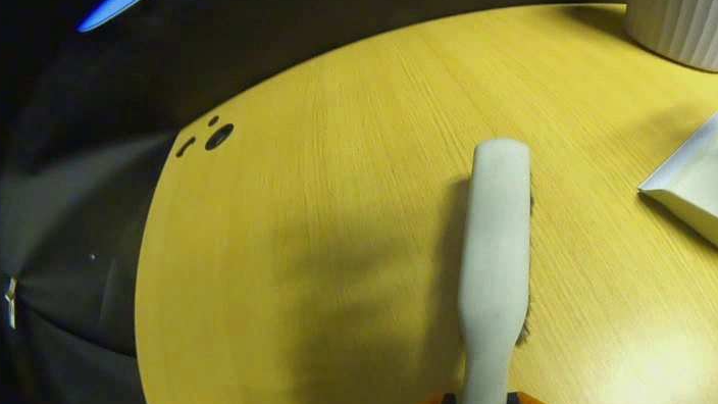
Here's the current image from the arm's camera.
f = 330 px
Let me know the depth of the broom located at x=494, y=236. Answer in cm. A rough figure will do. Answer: 13 centimeters
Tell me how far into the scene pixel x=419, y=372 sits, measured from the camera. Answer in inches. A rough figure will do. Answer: 7 inches
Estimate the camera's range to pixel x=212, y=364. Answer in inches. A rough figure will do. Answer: 9 inches
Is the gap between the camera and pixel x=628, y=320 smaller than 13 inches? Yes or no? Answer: yes
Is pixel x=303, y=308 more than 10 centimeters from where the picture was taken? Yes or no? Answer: yes
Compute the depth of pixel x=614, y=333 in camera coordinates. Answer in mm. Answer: 132 millimeters
